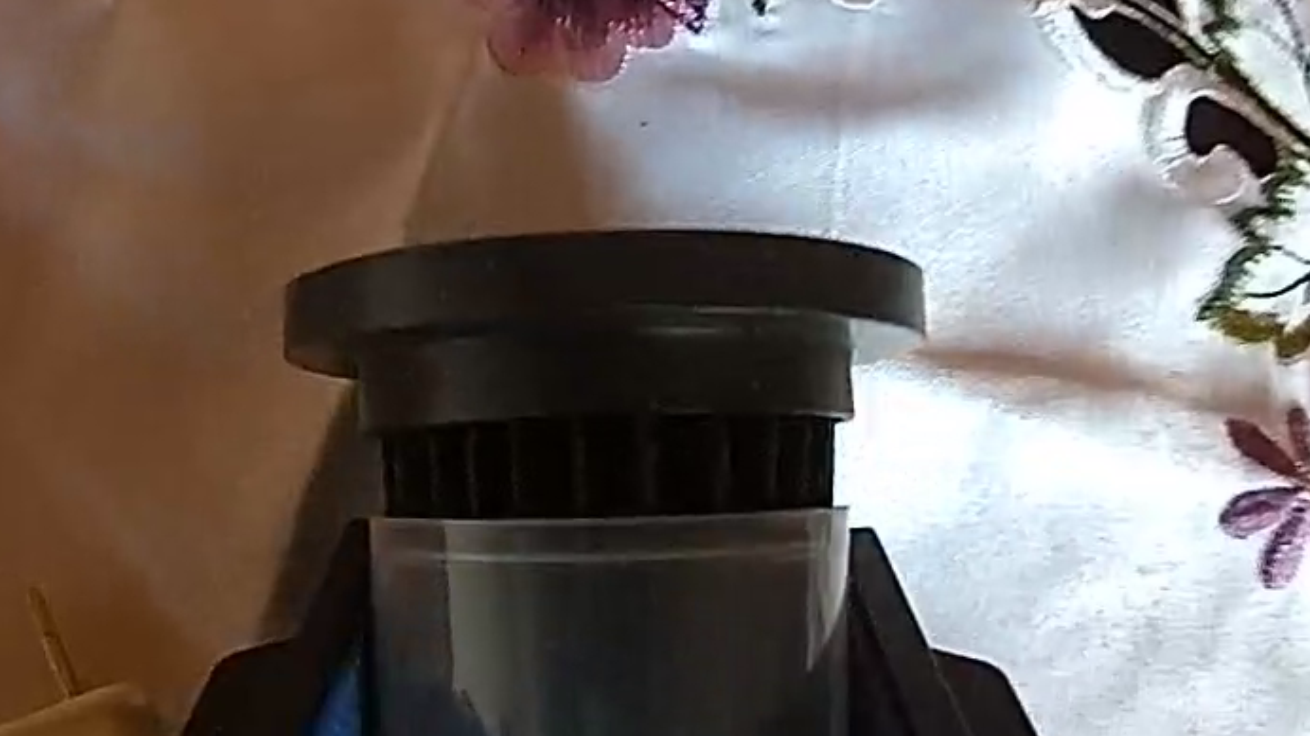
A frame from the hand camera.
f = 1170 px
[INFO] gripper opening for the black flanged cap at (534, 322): 1.4 cm
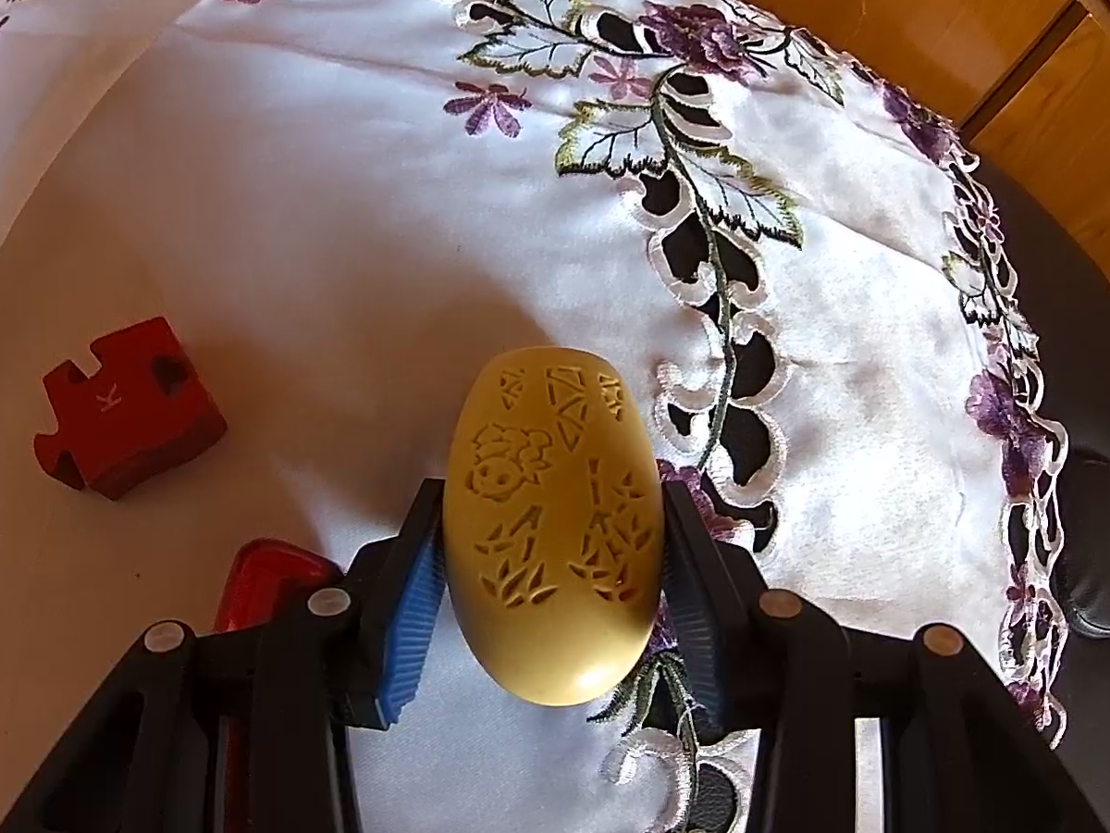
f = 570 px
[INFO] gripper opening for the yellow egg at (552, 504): 4.2 cm
